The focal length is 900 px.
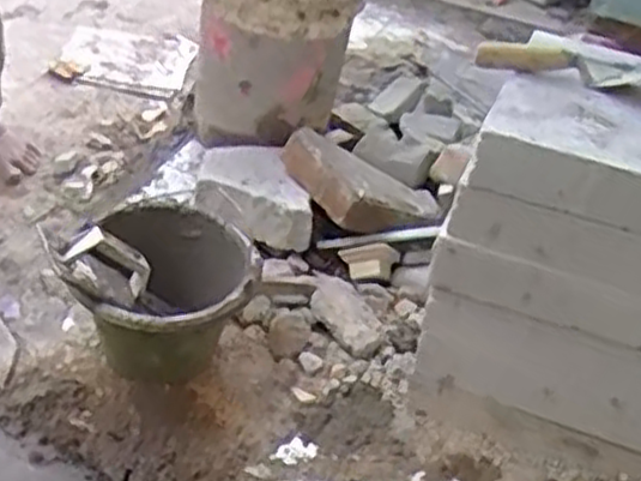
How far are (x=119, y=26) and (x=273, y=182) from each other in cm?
108.5

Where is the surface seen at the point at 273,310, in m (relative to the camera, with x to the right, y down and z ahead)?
(-0.071, 0.106, 1.362)

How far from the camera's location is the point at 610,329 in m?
1.087

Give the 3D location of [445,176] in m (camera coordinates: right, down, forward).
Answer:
(0.227, -0.116, 1.634)

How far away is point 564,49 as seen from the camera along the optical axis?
3.825ft

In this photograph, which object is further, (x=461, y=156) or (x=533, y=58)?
(x=461, y=156)

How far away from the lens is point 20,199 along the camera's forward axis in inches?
67.03

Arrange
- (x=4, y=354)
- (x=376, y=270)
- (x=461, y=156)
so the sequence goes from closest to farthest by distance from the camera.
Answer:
(x=4, y=354) < (x=376, y=270) < (x=461, y=156)

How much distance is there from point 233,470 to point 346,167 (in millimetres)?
604

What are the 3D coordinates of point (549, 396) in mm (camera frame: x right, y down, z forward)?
(300, 204, 1174)

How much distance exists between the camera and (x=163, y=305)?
3.965 ft

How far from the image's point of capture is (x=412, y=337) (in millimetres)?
1337

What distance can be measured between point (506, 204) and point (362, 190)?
0.411 m

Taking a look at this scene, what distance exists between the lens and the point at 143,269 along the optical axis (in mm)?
1162

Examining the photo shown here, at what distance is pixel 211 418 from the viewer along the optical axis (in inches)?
46.69

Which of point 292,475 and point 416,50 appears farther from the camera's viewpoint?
point 416,50

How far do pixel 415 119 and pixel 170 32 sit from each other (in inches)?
32.72

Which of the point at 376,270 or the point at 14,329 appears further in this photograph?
the point at 376,270

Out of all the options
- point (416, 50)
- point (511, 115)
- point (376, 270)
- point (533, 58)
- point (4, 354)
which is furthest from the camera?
point (416, 50)

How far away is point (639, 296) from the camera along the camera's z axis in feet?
3.454

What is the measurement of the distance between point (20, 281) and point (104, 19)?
3.916 feet

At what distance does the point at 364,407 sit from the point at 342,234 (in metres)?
0.328

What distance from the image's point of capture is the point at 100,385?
1.195m
